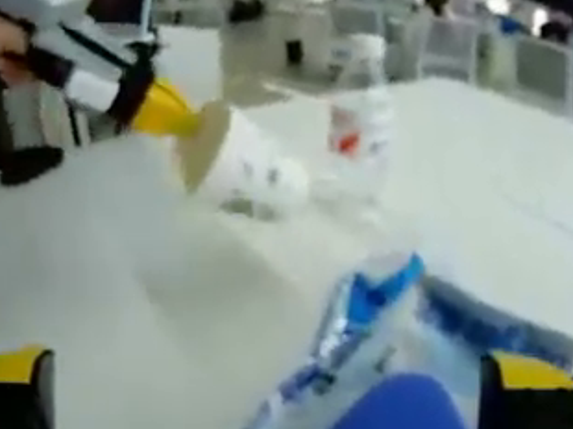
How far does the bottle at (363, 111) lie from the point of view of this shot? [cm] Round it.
Around 35 cm.

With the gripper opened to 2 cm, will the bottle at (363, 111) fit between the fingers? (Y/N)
N

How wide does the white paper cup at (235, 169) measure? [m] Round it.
Around 0.06 m, I'd say.

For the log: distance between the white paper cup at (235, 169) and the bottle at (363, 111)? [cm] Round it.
Around 16 cm.

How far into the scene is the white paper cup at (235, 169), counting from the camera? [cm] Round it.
It's roughly 24 cm from the lens.

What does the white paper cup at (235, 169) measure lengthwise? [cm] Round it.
Roughly 8 cm at its longest.

